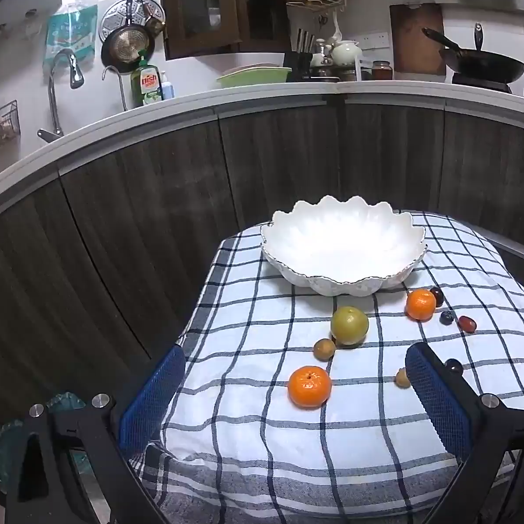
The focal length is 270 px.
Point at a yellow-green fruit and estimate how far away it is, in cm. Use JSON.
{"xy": [350, 322], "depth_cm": 30.8}
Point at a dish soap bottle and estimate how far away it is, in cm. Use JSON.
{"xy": [145, 81], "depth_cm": 69.2}
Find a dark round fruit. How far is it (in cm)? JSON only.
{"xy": [467, 324], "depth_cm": 30.7}
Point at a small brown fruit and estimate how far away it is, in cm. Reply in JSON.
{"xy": [323, 349], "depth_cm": 30.3}
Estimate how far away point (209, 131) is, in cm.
56.5
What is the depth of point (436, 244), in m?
0.493
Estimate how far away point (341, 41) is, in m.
0.946
